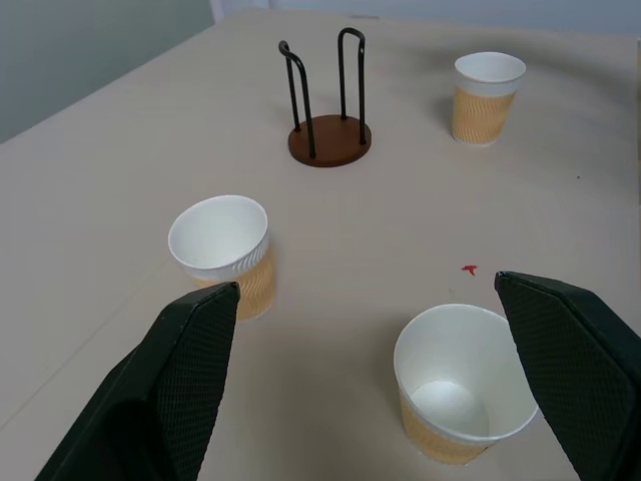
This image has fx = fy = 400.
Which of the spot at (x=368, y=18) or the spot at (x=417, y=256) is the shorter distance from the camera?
spot at (x=417, y=256)
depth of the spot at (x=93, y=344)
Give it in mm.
317
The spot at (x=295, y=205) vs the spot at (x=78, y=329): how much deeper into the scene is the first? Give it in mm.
78
